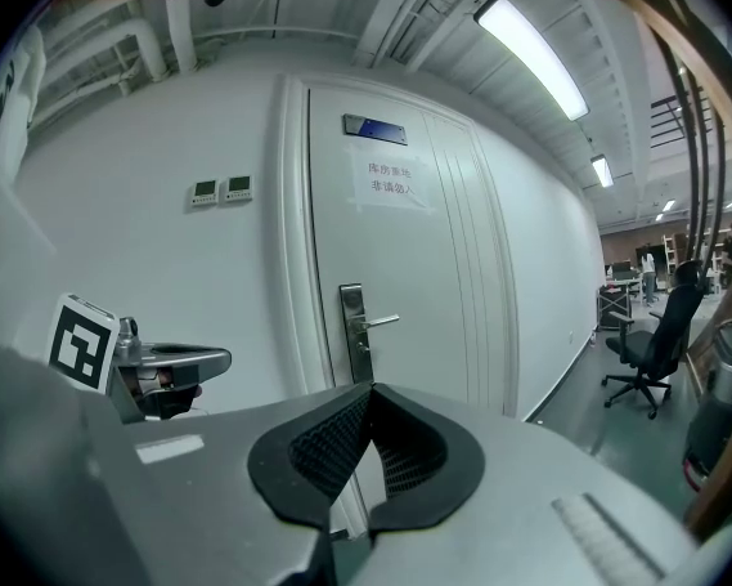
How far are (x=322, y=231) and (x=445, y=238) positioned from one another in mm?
483

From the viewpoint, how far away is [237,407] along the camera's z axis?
46.7 centimetres

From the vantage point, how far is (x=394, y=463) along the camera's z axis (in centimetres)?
7.9

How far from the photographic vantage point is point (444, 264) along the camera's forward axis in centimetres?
72.6

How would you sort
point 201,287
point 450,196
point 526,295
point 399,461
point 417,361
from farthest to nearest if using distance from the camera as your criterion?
point 526,295
point 450,196
point 417,361
point 201,287
point 399,461

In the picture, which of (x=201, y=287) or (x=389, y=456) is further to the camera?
(x=201, y=287)

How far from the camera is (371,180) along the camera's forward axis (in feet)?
2.10

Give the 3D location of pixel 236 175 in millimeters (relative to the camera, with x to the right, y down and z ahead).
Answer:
(-409, -365, 496)

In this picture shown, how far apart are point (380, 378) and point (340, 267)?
1.255ft

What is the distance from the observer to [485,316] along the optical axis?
2.598 feet

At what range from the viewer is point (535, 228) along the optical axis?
3.398 ft

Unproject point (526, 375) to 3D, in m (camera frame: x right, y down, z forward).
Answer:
(0.978, 0.507, 0.919)

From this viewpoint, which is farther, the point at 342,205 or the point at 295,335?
the point at 342,205

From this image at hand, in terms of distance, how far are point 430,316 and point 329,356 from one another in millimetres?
382

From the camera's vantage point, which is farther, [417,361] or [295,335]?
[417,361]

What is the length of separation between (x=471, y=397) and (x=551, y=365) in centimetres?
95.9

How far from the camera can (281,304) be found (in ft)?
1.74

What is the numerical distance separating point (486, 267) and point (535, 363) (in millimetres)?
799

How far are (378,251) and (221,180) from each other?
0.56 meters

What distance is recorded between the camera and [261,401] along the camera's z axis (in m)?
0.49

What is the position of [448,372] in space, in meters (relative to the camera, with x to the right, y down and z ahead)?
(0.328, 0.321, 0.708)

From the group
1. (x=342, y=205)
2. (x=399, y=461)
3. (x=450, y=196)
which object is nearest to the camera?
(x=399, y=461)

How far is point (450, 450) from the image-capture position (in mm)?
50
